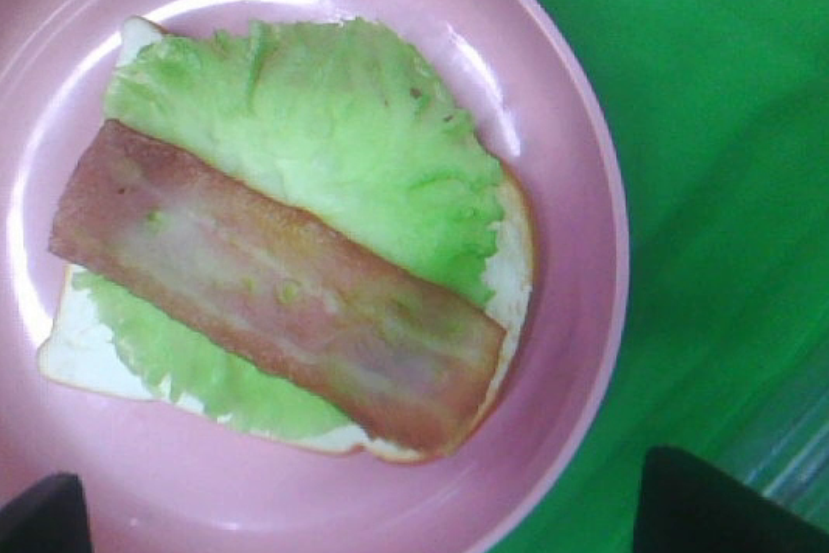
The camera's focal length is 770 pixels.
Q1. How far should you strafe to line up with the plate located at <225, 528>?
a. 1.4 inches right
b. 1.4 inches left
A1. b. 1.4 inches left

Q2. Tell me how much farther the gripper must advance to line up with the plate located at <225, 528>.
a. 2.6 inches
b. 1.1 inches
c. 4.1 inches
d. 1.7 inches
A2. c. 4.1 inches

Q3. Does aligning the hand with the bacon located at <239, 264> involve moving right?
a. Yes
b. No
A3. b. No

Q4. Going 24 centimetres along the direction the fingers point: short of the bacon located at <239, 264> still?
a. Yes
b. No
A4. b. No

